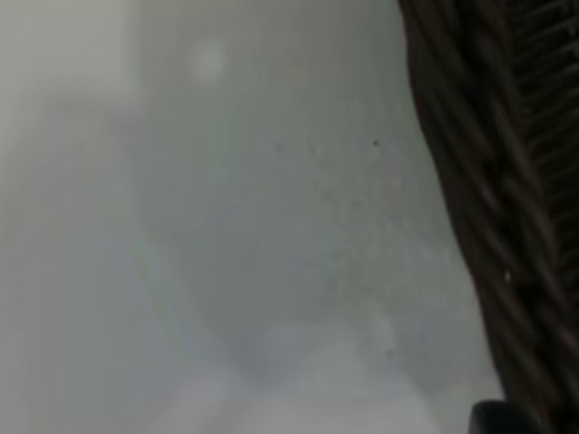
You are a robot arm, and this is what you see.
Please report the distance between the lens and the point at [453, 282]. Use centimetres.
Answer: 25.8
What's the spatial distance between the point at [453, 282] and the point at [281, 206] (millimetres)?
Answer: 56
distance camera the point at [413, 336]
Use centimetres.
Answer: 26.0
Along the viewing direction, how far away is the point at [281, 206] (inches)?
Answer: 9.7
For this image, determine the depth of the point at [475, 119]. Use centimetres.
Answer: 19.2
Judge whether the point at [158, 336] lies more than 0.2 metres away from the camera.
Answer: yes
